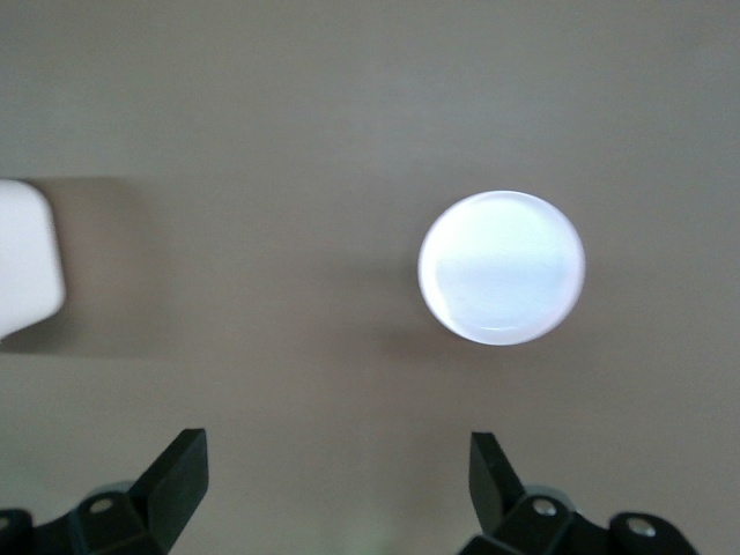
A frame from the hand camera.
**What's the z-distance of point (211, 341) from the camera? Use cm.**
62.5 centimetres

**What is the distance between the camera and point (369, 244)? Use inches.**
22.1 inches

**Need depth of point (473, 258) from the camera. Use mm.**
542 millimetres

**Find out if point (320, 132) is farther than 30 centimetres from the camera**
Yes

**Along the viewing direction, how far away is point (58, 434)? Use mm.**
700 millimetres

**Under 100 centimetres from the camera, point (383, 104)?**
Yes

